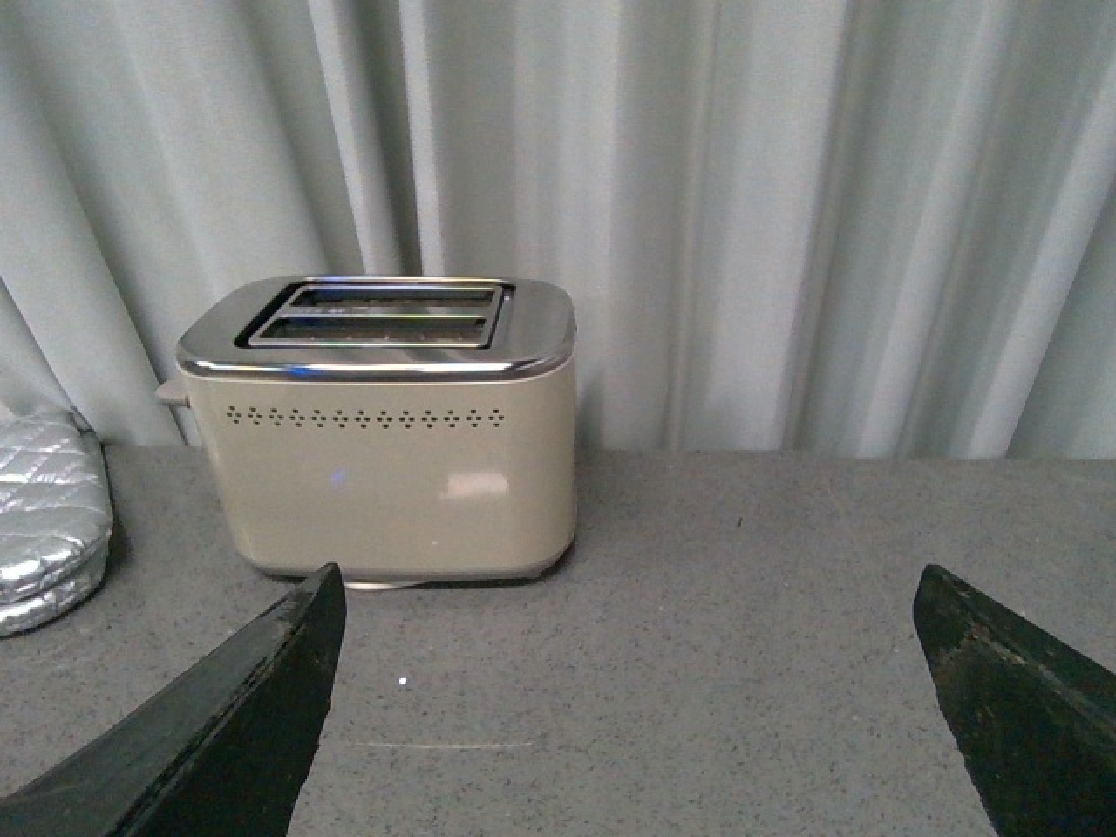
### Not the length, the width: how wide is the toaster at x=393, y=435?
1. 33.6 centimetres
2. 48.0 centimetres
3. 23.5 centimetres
3

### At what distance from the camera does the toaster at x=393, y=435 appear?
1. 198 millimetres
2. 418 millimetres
2

